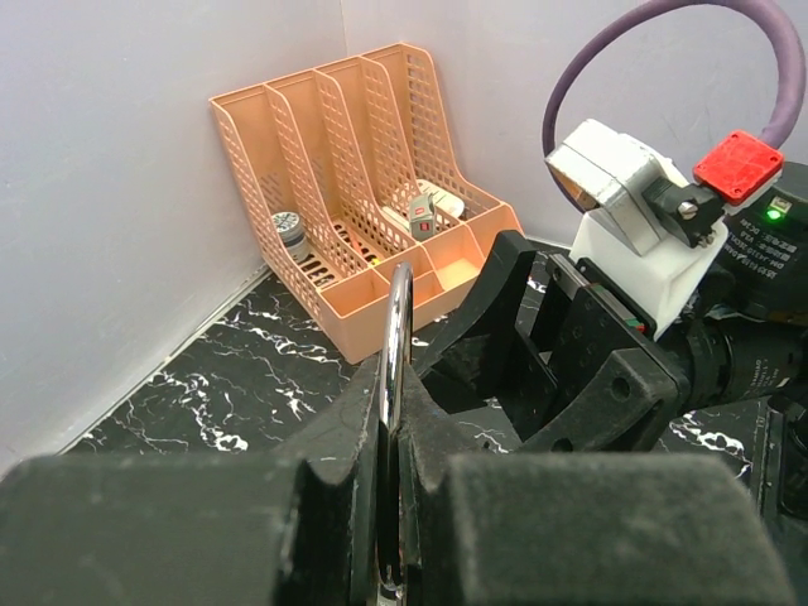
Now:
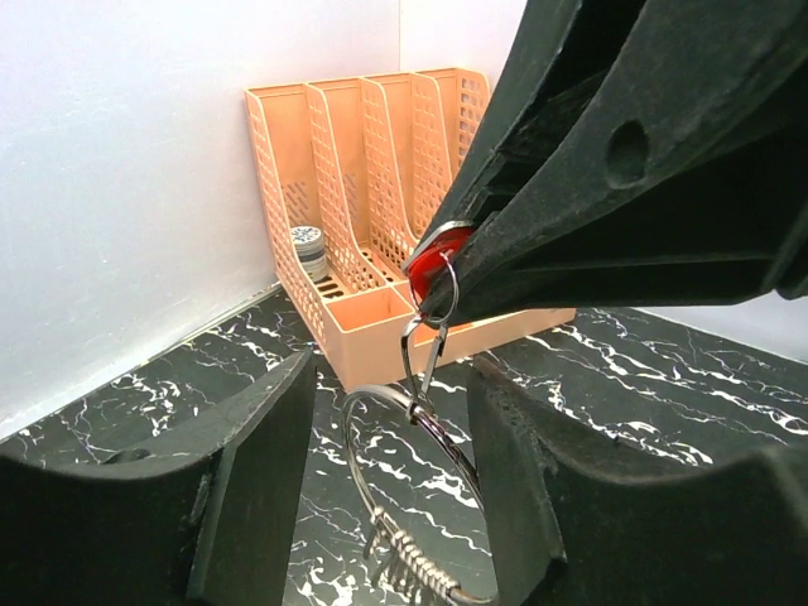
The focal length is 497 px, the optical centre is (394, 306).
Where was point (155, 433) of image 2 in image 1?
[199, 421]
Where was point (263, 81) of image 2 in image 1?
[225, 88]
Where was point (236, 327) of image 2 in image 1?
[240, 315]
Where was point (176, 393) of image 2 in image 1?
[205, 383]
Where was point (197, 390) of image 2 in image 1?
[223, 378]
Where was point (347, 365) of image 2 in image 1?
[347, 341]
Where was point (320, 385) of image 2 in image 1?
[325, 358]
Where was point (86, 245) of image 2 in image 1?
[101, 271]
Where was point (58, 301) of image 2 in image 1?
[88, 323]
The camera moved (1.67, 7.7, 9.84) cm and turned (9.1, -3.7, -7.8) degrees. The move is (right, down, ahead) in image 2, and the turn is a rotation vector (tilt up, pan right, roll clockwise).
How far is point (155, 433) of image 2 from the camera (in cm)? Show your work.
In image 1: (199, 421)
Lens distortion: small
With the camera's turn undone = (199, 421) rotated by (-9.1, 3.7, 7.8) degrees = (208, 477)
Parallax in x = 208 − 155 = 53 px
Pixels from centre = 208 − 394 = -186 px
Depth = (focal length × move right − pixels from centre × move ahead) / parallax = (497 × 1.67 − (-186) × 9.84) / 53 = (829.99 − (-1830.24)) / 53 = 2660.23 / 53 = 50.2 cm
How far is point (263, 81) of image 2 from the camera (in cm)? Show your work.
In image 1: (225, 88)
Lens distortion: small
With the camera's turn undone = (225, 88) rotated by (-9.1, 3.7, 7.8) degrees = (292, 162)
Parallax in y = 162 − 81 = 81 px
Pixels from centre = 162 − 306 = -144 px
Depth = (focal length × move down − pixels from centre × move ahead) / parallax = (497 × 7.7 − (-144) × 9.84) / 81 = (3826.9 − (-1416.96)) / 81 = 5243.86 / 81 = 64.7 cm
